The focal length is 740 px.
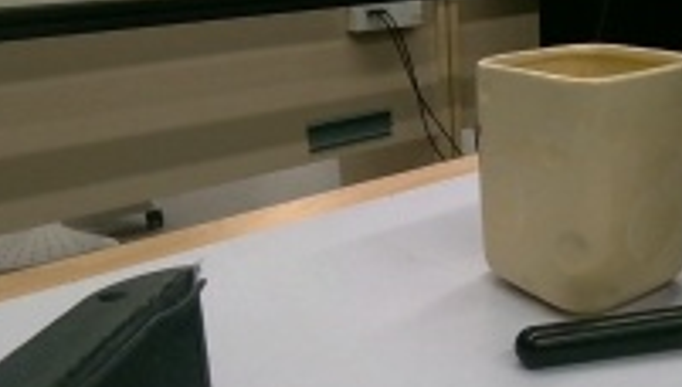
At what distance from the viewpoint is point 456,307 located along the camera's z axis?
0.34 metres

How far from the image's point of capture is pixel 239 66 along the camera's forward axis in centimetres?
154.1

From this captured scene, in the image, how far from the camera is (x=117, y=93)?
1.46 meters

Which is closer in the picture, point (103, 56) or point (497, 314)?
point (497, 314)

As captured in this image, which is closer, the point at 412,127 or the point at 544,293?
the point at 544,293

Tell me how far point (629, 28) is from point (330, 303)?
1.34 meters

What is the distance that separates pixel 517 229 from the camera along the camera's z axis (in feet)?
1.08

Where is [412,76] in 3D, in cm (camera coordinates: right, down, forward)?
(16.2, -25.8, 165.1)

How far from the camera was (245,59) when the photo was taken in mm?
1545

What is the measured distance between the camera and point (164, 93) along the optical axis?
149.7cm

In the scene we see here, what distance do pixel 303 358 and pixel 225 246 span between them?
14.9cm

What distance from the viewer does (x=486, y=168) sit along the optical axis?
0.34 m

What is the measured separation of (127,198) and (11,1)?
1.403ft

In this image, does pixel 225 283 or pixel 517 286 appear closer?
pixel 517 286

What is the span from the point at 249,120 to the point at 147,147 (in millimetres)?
205

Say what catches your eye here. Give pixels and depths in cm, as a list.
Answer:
- brush (626, 337): 28.2 cm
- cup (588, 174): 29.1 cm

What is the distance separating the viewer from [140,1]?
112.8 cm

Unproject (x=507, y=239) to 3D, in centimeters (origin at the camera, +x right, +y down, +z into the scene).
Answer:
(7.8, 2.1, 33.9)
